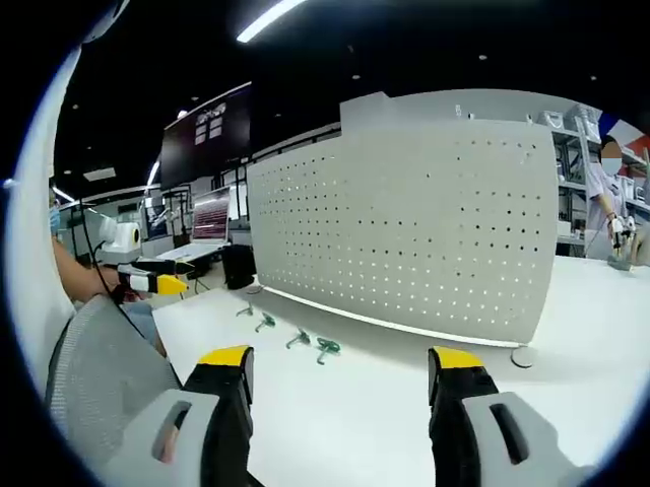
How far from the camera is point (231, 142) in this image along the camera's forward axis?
2.157 ft

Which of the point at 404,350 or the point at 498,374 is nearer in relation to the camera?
the point at 498,374

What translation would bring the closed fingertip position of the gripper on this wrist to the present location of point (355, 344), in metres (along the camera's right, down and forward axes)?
(0.022, 0.113, 0.227)

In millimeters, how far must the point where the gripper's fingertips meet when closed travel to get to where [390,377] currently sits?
201

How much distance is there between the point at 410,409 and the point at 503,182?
33.4cm

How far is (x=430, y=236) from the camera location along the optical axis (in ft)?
1.053

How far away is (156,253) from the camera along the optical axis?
281.8 cm

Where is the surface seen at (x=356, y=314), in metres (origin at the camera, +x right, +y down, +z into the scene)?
(0.042, 0.136, 0.439)

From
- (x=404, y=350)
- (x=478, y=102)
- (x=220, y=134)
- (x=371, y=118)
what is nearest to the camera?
(x=404, y=350)

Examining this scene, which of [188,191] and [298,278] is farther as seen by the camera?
[188,191]

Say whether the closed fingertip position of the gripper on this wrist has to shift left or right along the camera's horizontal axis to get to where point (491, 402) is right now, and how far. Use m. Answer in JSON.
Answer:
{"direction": "right", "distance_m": 0.043}

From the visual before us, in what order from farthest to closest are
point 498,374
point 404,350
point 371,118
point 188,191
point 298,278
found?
point 188,191 > point 371,118 > point 298,278 > point 404,350 > point 498,374

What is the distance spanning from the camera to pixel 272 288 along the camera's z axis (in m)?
0.603

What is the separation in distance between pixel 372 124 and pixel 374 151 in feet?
9.192

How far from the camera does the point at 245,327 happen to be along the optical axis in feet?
1.357

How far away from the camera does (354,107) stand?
2.659 meters

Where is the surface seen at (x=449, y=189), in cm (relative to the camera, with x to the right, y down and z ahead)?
(17.0, -9.2, 28.5)

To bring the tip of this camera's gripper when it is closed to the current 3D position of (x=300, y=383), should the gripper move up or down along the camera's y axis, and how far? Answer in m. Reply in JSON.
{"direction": "down", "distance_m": 0.137}

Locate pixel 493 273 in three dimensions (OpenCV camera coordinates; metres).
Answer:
(0.242, 0.037, 0.269)

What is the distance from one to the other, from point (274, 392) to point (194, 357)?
0.182 metres

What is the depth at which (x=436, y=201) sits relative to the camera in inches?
11.89

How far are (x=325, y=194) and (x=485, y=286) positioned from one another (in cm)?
34.0

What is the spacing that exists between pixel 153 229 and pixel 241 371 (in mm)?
5167

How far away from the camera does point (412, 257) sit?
0.345 metres

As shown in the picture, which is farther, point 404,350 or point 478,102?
point 478,102

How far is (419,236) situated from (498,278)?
5.88 inches

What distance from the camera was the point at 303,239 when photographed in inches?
19.02
